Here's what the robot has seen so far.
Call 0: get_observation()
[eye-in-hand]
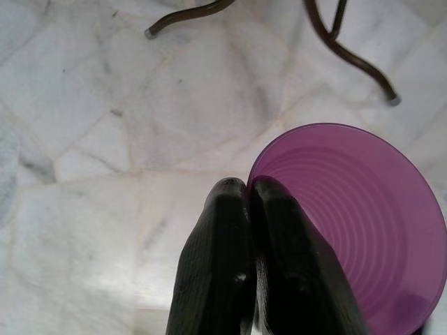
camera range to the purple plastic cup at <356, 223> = 12.8 cm
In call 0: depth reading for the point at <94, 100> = 74.8 cm
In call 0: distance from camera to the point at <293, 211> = 6.9 cm
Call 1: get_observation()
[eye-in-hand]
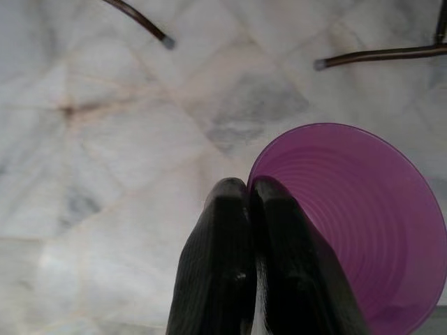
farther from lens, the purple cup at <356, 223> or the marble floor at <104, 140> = the marble floor
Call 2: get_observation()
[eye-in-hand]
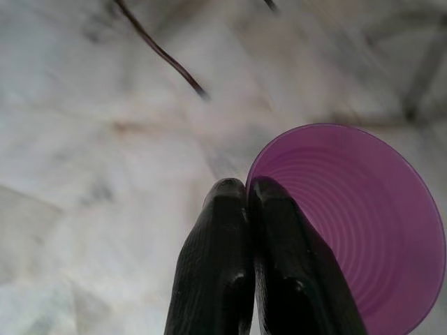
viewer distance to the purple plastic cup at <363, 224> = 12.2 cm
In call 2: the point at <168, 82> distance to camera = 103.0 cm
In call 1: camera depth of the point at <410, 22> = 79.7 cm
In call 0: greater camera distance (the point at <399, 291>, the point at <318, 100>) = the point at <318, 100>
